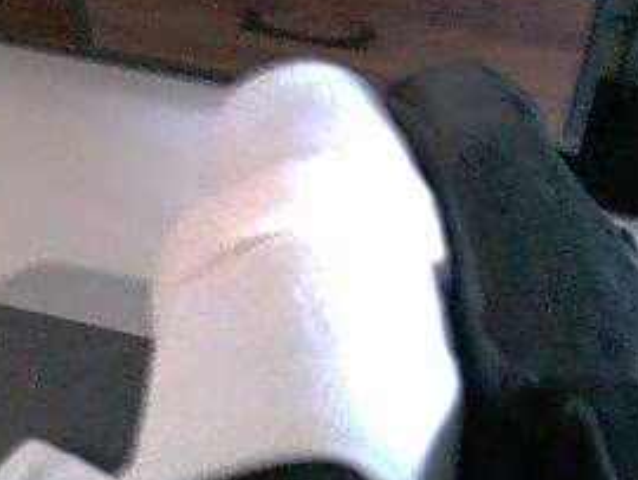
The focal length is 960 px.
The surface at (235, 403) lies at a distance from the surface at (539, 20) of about 838 millimetres.
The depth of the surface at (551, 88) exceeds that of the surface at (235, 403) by 832 millimetres.
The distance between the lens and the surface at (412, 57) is 932 millimetres.
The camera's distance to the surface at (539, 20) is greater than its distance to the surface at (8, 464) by 355 millimetres.
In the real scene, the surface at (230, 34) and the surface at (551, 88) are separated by 326 millimetres, point to point.
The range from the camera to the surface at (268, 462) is 79 millimetres.
